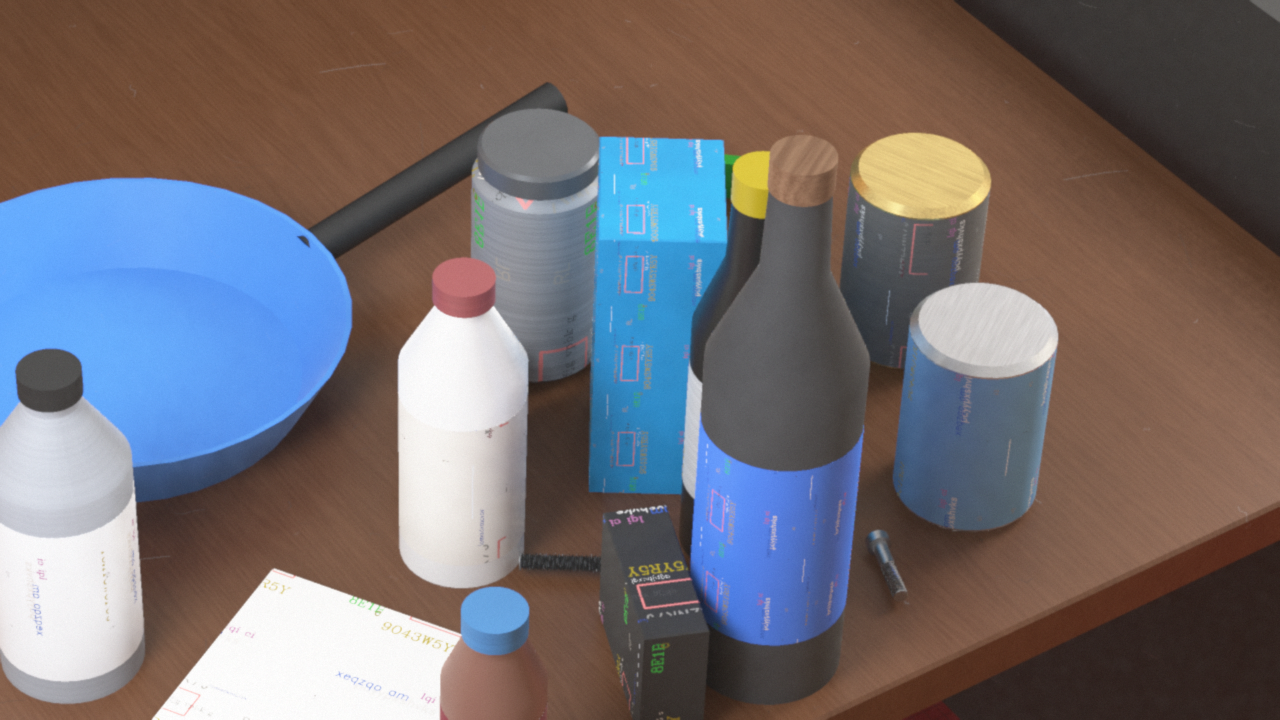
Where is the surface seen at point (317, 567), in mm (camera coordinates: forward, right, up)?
(1798, -161, -104)

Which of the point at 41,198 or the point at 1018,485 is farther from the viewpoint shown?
the point at 41,198

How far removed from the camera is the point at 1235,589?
224.7 centimetres

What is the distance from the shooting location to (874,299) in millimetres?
1906

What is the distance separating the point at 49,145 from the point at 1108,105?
63.7 cm

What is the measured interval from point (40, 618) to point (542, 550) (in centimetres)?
26.7

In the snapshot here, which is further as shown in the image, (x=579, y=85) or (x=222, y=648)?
(x=579, y=85)

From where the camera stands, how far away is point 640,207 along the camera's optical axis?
1763 mm

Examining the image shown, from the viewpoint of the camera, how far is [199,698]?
1.704 meters

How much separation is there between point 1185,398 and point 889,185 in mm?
202

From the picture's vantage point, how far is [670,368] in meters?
1.795

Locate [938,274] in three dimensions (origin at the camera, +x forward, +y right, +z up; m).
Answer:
(1.889, 0.157, 0.045)

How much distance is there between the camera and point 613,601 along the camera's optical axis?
1737 millimetres

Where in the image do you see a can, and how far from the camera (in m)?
(909, 233), 1.870 m

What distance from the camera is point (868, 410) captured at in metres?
1.907

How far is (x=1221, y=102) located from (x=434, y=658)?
0.639 meters

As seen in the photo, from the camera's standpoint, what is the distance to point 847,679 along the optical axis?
1.751 metres
